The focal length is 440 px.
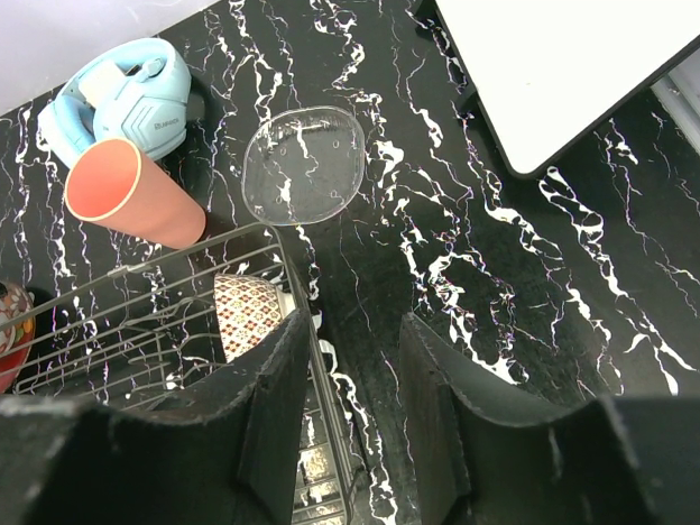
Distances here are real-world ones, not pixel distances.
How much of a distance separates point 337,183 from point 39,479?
1.548 feet

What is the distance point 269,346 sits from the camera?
0.111 m

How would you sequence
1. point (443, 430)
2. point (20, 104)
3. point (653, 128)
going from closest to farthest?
point (443, 430)
point (653, 128)
point (20, 104)

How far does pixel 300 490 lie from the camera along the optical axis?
0.407m

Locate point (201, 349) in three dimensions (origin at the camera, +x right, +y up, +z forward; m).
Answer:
(-0.162, -0.095, 0.478)

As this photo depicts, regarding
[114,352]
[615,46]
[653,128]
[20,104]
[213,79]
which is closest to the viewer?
[615,46]

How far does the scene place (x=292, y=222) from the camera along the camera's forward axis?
19.38 inches

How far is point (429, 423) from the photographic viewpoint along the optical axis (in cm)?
8.7

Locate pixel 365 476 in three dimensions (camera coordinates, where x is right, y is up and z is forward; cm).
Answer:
(1.4, -19.4, 39.5)

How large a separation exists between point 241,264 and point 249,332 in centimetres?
16.0

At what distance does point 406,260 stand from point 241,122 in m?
0.284

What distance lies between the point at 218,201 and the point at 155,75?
0.165 metres

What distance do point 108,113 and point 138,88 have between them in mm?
45

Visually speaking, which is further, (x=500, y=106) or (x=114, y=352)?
(x=114, y=352)

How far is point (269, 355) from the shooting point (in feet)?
0.340

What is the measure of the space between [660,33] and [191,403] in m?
0.371

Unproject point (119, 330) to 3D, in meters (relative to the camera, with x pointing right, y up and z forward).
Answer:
(-0.272, -0.080, 0.517)

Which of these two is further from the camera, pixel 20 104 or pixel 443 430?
pixel 20 104

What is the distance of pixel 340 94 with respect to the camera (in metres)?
0.526

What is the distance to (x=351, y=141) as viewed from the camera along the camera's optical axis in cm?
50.0

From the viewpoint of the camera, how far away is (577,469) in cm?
3.6

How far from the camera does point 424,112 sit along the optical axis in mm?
487

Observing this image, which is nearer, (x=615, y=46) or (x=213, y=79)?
(x=615, y=46)
